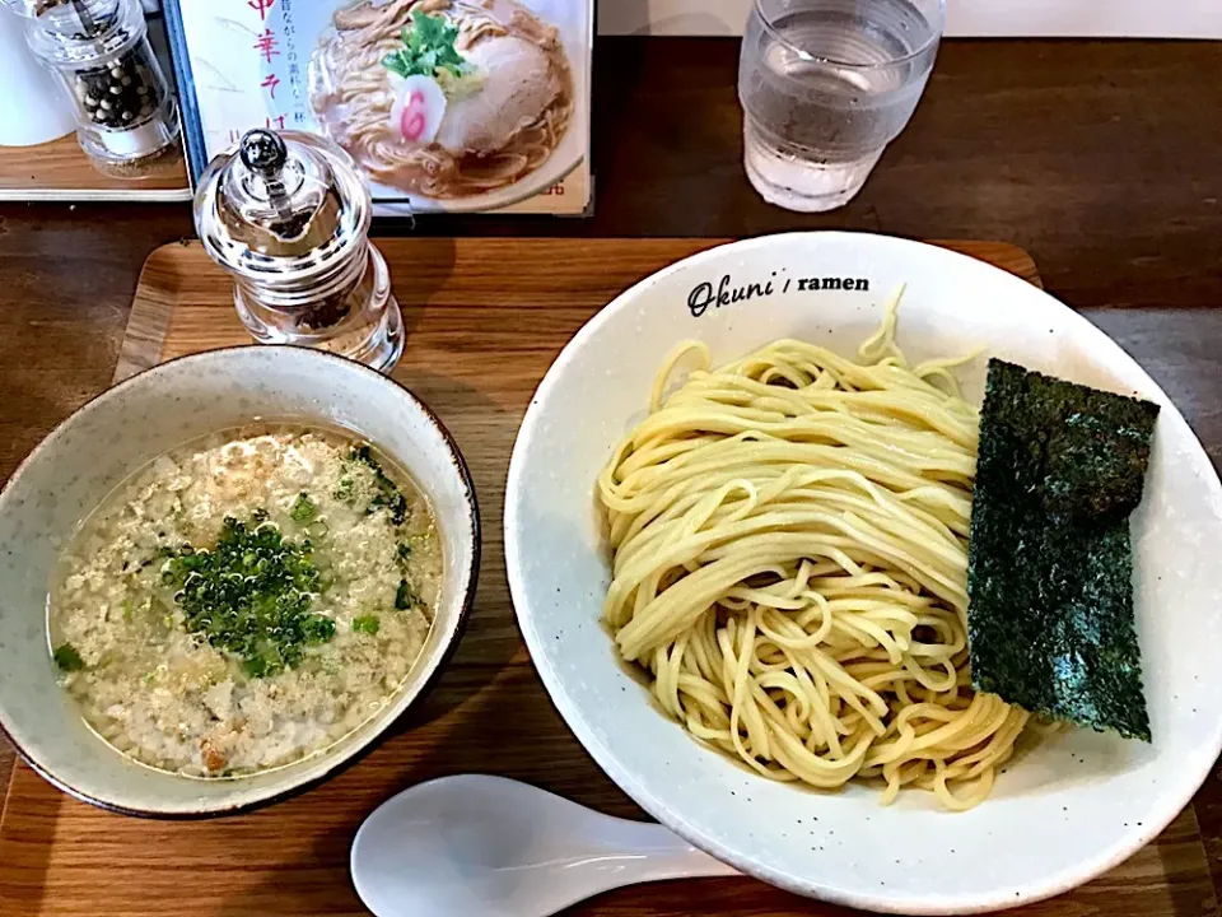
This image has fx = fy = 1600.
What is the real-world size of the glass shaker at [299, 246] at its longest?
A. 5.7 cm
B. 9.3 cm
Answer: B
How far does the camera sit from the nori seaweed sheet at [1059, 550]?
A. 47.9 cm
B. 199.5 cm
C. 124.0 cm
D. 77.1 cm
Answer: A
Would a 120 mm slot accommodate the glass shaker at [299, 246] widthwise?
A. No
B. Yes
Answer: B
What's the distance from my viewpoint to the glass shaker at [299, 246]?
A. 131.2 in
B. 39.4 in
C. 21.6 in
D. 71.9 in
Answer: C
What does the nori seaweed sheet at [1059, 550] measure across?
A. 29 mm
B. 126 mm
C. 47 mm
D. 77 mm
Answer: C
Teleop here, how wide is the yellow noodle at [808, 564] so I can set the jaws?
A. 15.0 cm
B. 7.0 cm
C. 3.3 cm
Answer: A
